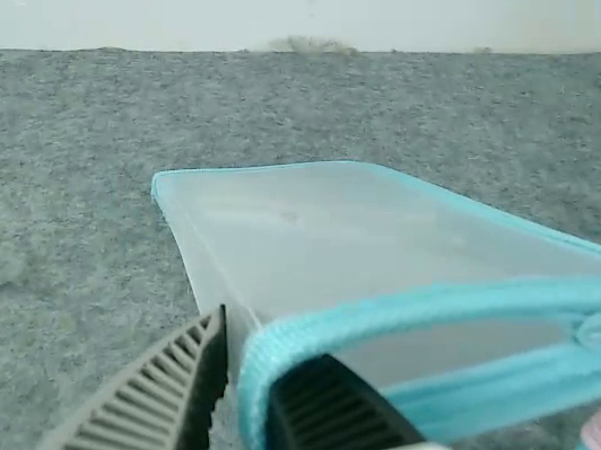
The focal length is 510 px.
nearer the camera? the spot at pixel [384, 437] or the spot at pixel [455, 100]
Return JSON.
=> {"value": "spot at pixel [384, 437]"}
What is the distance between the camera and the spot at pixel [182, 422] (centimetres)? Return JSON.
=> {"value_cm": 8.7}
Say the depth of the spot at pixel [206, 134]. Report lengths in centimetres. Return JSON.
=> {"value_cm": 29.9}
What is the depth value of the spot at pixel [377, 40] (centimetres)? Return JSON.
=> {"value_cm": 37.2}
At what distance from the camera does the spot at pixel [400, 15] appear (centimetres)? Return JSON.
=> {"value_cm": 36.7}
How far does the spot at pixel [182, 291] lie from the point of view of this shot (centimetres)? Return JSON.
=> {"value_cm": 22.8}
